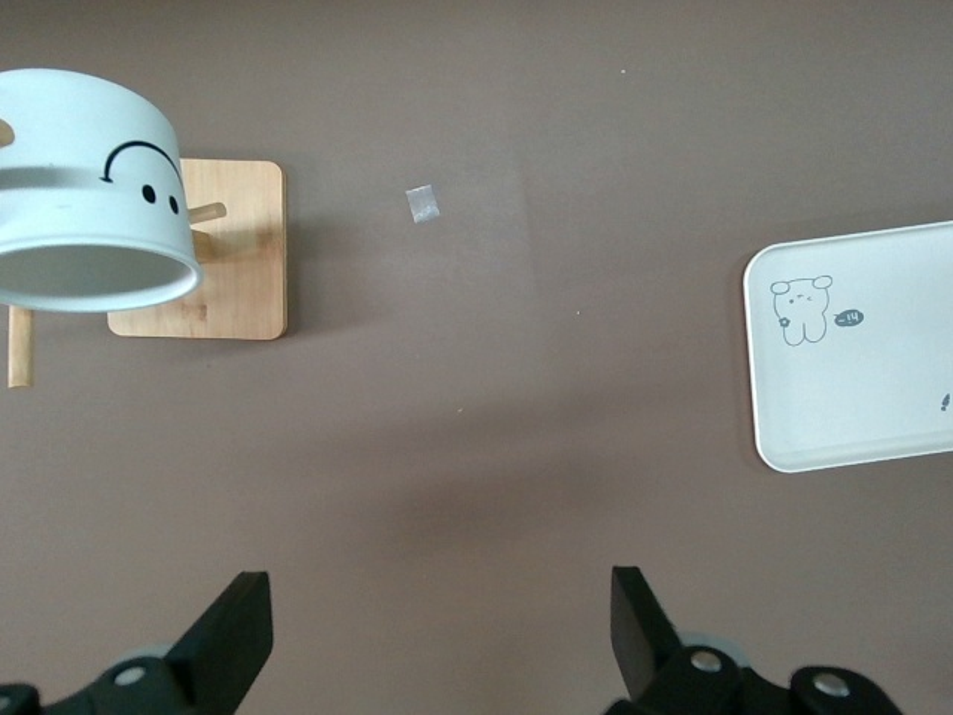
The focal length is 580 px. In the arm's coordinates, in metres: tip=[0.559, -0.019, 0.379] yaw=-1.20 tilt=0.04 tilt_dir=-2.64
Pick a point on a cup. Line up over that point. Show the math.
Cup: pixel (90, 179)
Where the gripper would land: (468, 377)
Gap right in the picture ~ -0.157 m
Gap up in the picture ~ 0.133 m
Picture right, in the arm's axes = (cos(yaw), sin(yaw)) = (cos(-1.20), sin(-1.20)) = (0.362, -0.932)
Picture up, in the arm's axes = (-sin(yaw), cos(yaw)) = (0.932, 0.362)
Move = gap right * picture right + gap up * picture up = -0.157 * (0.362, -0.932) + 0.133 * (0.932, 0.362) = (0.067, 0.194) m
Goal = tip + move = (0.559, -0.019) + (0.067, 0.194) = (0.626, 0.175) m
Distance to move = sqrt(0.067**2 + 0.194**2) = 0.205 m
Lined up before moving (within 0.02 m)? 0.205 >= 0.02, so no
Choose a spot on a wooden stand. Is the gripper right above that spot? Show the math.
Wooden stand: pixel (238, 253)
Where the gripper would land: (468, 377)
Gap right in the picture ~ -0.204 m
Gap up in the picture ~ 0.117 m
Picture right, in the arm's axes = (cos(yaw), sin(yaw)) = (cos(-1.20), sin(-1.20)) = (0.362, -0.932)
Picture up, in the arm's axes = (-sin(yaw), cos(yaw)) = (0.932, 0.362)
Move = gap right * picture right + gap up * picture up = -0.204 * (0.362, -0.932) + 0.117 * (0.932, 0.362) = (0.035, 0.232) m
Goal = tip + move = (0.559, -0.019) + (0.035, 0.232) = (0.594, 0.213) m
Distance to move = sqrt(0.035**2 + 0.232**2) = 0.235 m
Lined up (within 0.02 m)? 0.235 >= 0.02, so no
